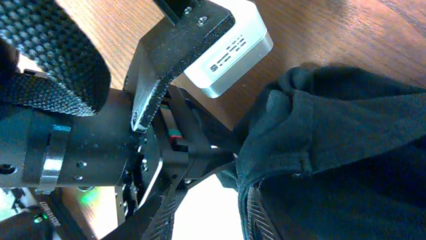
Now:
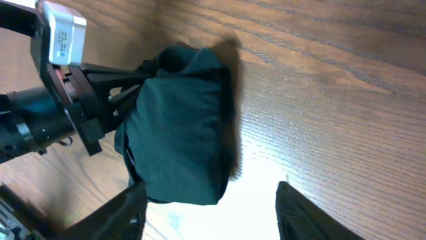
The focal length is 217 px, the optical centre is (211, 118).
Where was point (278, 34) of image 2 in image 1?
out of view
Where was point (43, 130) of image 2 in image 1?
moved
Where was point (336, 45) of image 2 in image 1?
out of view
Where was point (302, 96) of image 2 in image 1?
out of view
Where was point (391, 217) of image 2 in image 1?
out of view
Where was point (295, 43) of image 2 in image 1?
out of view
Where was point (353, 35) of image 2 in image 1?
out of view
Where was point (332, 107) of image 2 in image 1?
out of view
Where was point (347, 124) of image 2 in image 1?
out of view
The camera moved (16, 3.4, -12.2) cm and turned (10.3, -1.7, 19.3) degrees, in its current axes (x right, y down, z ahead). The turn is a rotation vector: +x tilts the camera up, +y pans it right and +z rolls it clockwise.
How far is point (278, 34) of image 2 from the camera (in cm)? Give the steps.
Match in image 1: out of view, so can't triangulate
Depth ≈ 21.9 cm
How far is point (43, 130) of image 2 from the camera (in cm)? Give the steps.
Match in image 1: it moved, so can't triangulate
Depth ≈ 19.4 cm
